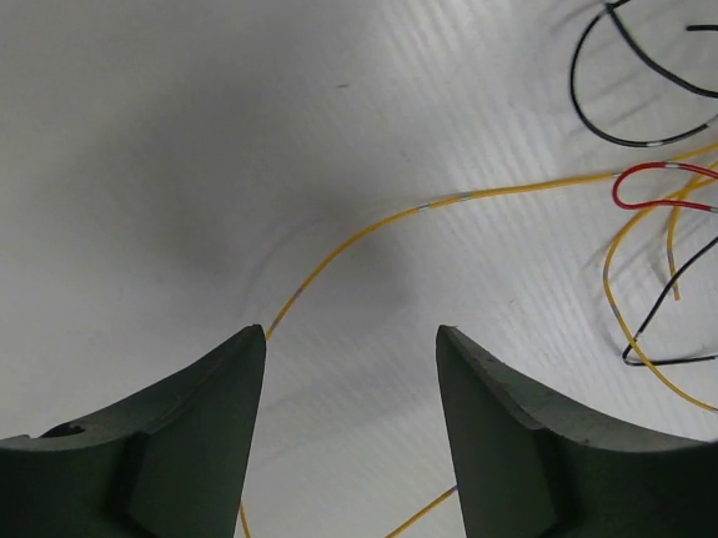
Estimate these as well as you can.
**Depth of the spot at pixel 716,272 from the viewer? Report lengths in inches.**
~7 in

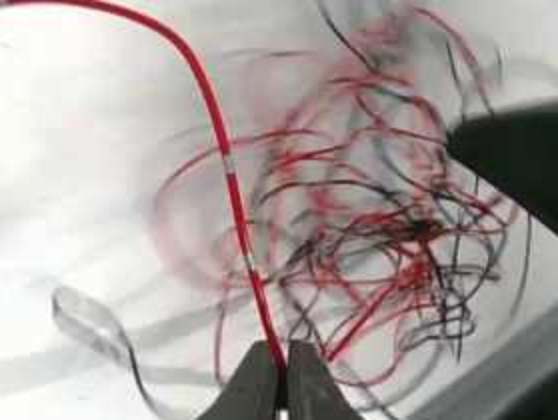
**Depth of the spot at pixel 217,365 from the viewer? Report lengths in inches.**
~12 in

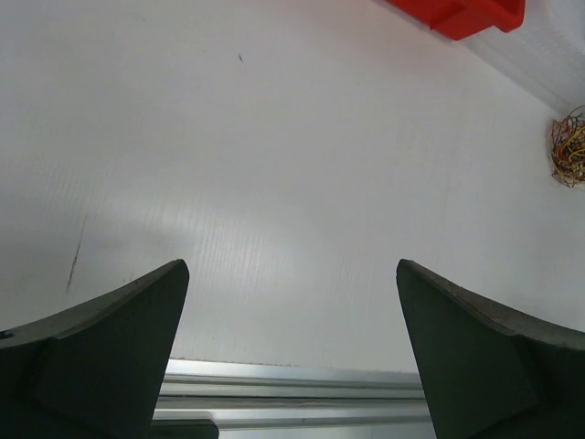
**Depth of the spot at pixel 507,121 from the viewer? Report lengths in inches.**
~19 in

